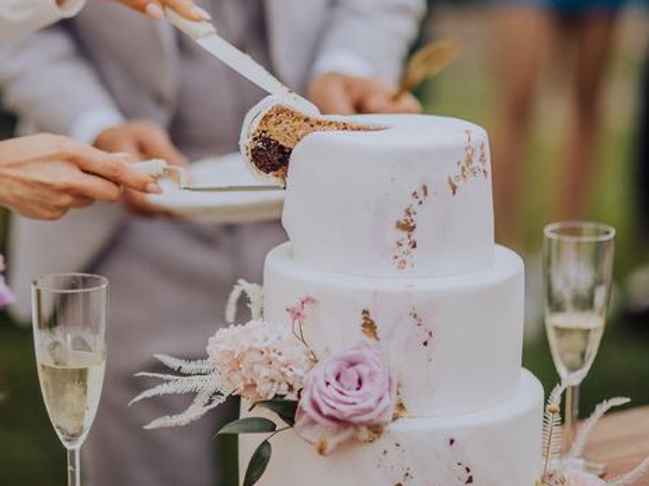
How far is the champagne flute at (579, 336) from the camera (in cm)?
173.5
